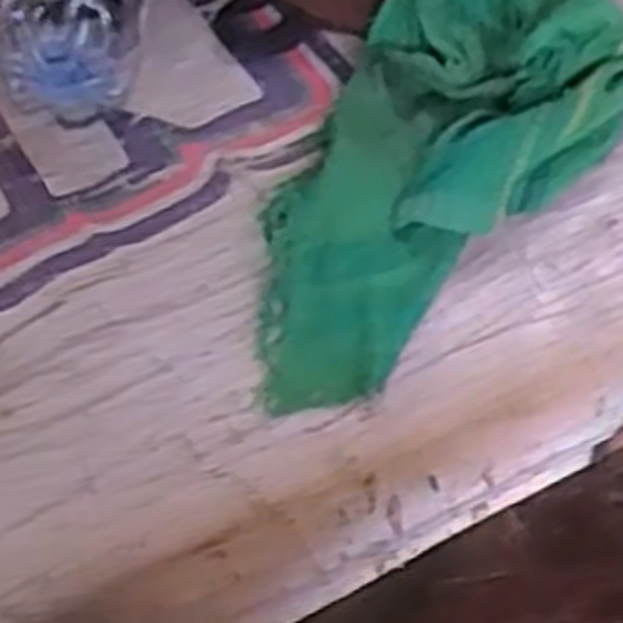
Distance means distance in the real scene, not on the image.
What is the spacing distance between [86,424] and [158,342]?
6.0 centimetres

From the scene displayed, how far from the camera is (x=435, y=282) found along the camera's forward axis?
0.664m

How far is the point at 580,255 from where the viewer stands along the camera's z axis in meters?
0.683

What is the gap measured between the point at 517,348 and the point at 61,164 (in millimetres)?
301

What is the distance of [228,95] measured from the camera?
79.9 cm

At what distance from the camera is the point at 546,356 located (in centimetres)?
64.8

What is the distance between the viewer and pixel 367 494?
2.074 ft

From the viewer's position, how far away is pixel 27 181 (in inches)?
29.79

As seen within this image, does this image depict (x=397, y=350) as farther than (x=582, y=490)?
No

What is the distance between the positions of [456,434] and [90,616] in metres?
0.199

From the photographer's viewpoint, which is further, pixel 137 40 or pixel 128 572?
pixel 137 40

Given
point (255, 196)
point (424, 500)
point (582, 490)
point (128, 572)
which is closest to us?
point (128, 572)

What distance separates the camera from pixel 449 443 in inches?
25.07

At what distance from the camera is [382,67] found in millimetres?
758

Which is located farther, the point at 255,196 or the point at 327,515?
the point at 255,196

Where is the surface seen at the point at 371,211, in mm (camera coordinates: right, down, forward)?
(33, -54, 680)

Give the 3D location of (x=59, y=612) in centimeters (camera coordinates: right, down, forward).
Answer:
(-11.6, 13.9, 58.6)

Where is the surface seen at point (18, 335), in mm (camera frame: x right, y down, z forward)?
(-158, 13, 692)

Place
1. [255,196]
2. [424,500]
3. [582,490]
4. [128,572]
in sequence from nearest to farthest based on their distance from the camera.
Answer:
[128,572] < [424,500] < [255,196] < [582,490]

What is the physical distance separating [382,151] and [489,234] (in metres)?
0.086

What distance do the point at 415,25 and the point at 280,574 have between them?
1.107 feet

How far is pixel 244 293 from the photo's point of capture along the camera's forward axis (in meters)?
0.693

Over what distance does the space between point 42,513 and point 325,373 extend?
15.4 centimetres
